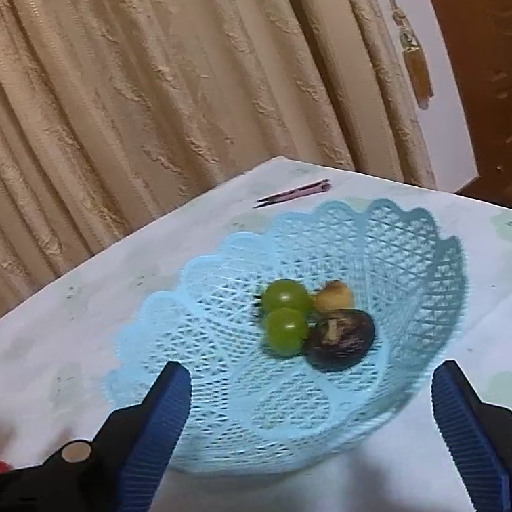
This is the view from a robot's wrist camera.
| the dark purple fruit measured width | 4.1 centimeters |
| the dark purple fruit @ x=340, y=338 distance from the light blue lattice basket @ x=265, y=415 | 6.2 centimeters |
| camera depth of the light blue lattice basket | 22.6 centimeters |
